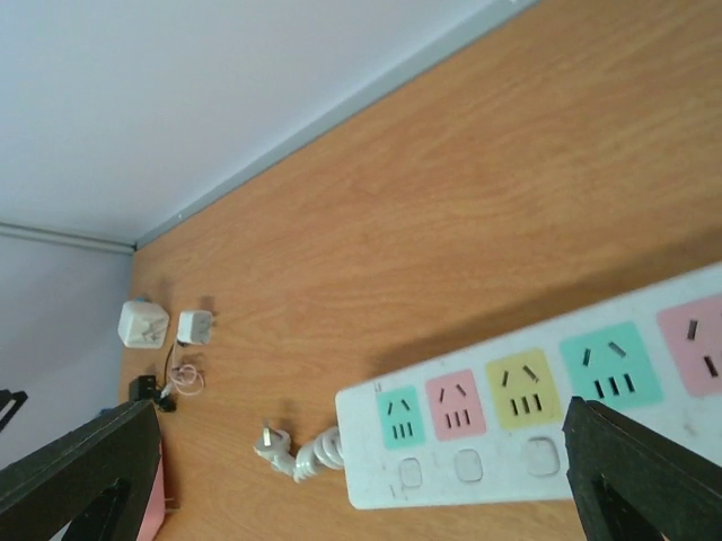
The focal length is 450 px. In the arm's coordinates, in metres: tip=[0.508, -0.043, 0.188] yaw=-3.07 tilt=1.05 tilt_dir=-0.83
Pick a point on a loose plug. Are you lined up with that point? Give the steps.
Loose plug: pixel (271, 442)
Spot straight below the gripper: (630, 411)
Gap right in the picture ≈ -0.282 m
Gap up in the picture ≈ -0.029 m
Picture right, in the arm's axes = (cos(yaw), sin(yaw)) = (cos(-3.07), sin(-3.07)) = (-0.997, -0.072)
Picture up, in the arm's axes = (-sin(yaw), cos(yaw)) = (0.072, -0.997)
Move = gap right × picture right + gap up × picture up = -0.282 × (-0.997, -0.072) + (-0.029) × (0.072, -0.997) = (0.279, 0.049) m
New position = tip + move = (0.508, -0.043) + (0.279, 0.049) = (0.787, 0.006) m
Length of the move = √(0.279² + 0.049²) = 0.283 m
Lined up (within 0.02 m)? 0.283 ≥ 0.02, so no
